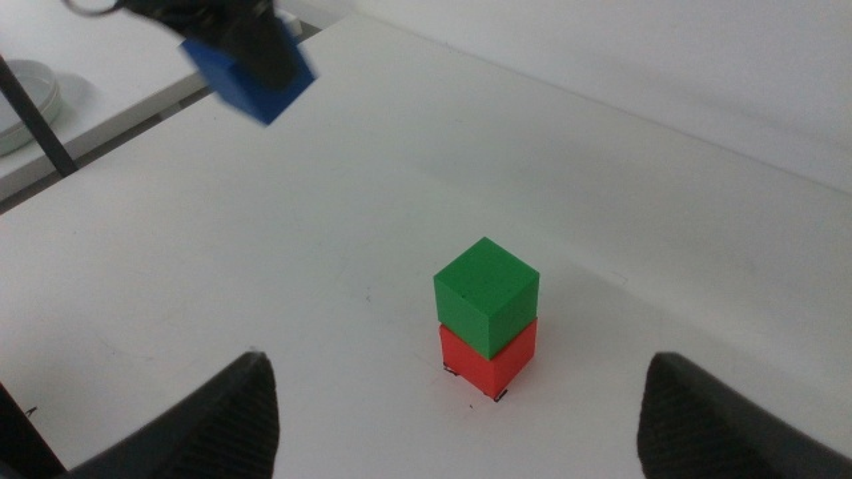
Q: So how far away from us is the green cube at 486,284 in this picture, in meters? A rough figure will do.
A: About 0.39 m
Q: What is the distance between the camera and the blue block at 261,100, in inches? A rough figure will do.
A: About 14 in
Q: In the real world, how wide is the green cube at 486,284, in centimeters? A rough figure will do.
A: About 7 cm
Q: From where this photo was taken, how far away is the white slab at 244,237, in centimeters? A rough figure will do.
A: About 58 cm
